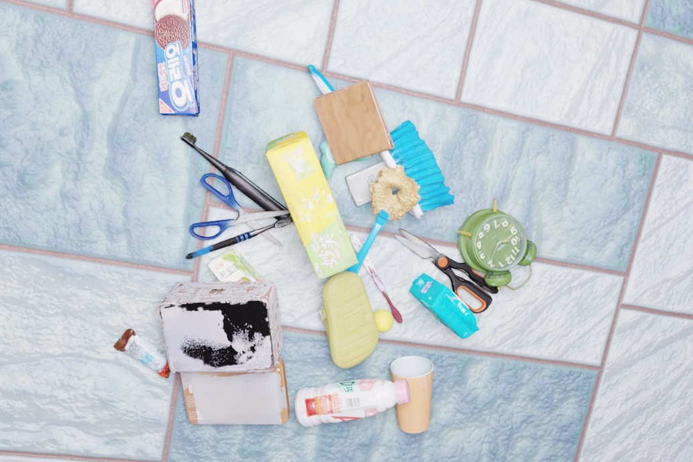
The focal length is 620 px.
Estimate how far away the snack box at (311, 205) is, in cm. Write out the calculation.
Edge pixels: (283, 136), (340, 272)
Real span parallel to the image plane ~ 23.2 cm
Apparent span = sqrt((340 - 283)**2 + (272 - 136)**2) = 147 px
Depth = focal length * real span / apparent span = 620 * 23.2 / 147 = 97.9 cm
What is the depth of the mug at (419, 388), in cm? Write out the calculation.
Edge pixels: (412, 355), (412, 433)
Real span parallel to the image plane ~ 14.2 cm
Apparent span = 433 - 355 = 78 px
Depth = focal length * real span / apparent span = 620 * 14.2 / 78 = 112.9 cm
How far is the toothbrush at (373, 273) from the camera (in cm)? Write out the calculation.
Edge pixels: (351, 233), (400, 323)
Real span parallel to the image plane ~ 18.1 cm
Apparent span = sqrt((400 - 351)**2 + (323 - 233)**2) = 102 px
Depth = focal length * real span / apparent span = 620 * 18.1 / 102 = 110.0 cm
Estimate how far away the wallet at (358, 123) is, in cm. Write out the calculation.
Edge pixels: (340, 89), (365, 156)
Real span parallel to the image plane ~ 11.4 cm
Apparent span = sqrt((365 - 340)**2 + (156 - 89)**2) = 72 px
Depth = focal length * real span / apparent span = 620 * 11.4 / 72 = 98.2 cm
